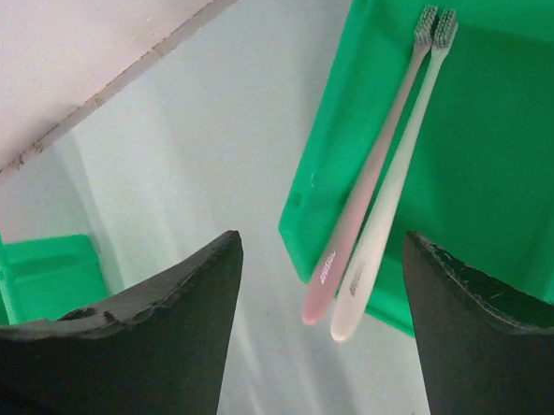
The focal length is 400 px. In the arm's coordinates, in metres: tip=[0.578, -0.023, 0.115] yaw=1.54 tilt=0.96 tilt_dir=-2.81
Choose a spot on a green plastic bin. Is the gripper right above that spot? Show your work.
Green plastic bin: at (539, 125)
Where the gripper would land: (372, 225)
Gap right in the image ≈ 0.074 m
Gap up in the image ≈ 0.050 m
Image right, in the arm's axes = (cos(yaw), sin(yaw)) = (cos(1.54), sin(1.54)) = (0.031, 1.000)
Image up, in the arm's axes = (-sin(yaw), cos(yaw)) = (-1.000, 0.031)
Move = gap right × image right + gap up × image up = 0.074 × (0.031, 1.000) + 0.050 × (-1.000, 0.031) = (-0.048, 0.076) m
Goal = tip + move = (0.578, -0.023) + (-0.048, 0.076) = (0.530, 0.053) m
Distance to move = √((-0.048)² + 0.076²) = 0.090 m
Lined up (within 0.02 m)? 0.090 ≥ 0.02, so no
